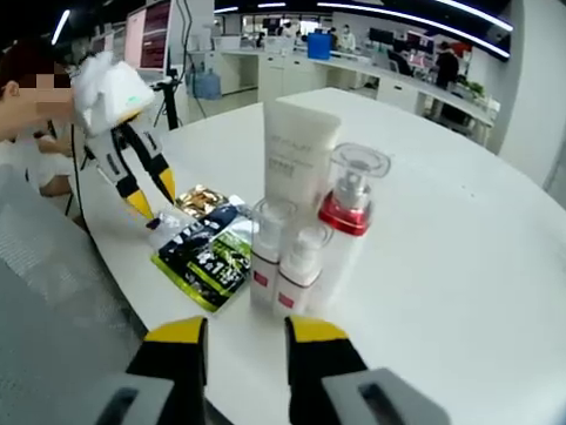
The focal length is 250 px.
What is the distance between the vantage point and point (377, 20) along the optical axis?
3522 mm

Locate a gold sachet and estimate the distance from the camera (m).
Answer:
(200,200), 0.359 m

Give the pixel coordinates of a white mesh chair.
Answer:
(27, 281)

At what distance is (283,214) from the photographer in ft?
0.564

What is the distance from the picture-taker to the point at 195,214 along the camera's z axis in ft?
1.094

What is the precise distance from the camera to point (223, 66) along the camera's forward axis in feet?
10.217

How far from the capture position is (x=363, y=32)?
381.0 cm

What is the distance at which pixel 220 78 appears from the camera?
10.471ft

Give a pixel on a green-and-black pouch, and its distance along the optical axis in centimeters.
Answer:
(215, 256), 27.7 centimeters

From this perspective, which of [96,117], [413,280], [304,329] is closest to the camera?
[304,329]

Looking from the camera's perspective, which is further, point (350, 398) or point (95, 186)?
point (95, 186)

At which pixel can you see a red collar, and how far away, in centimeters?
[350,203], 15.9 centimeters

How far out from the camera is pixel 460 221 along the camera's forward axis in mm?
375

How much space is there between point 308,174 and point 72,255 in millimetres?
301

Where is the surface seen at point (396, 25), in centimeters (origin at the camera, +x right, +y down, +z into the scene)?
(237.0, -354.9, 338.2)

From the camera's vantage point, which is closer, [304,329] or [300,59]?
[304,329]

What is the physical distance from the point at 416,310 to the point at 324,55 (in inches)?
114.93

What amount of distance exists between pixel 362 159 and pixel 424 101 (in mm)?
2716

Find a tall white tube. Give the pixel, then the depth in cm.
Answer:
[300,157], 16.5 cm

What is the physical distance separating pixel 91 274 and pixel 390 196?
1.554 ft

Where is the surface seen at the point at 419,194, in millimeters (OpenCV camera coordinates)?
(267, -33, 426)

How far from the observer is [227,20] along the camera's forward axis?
4076 millimetres
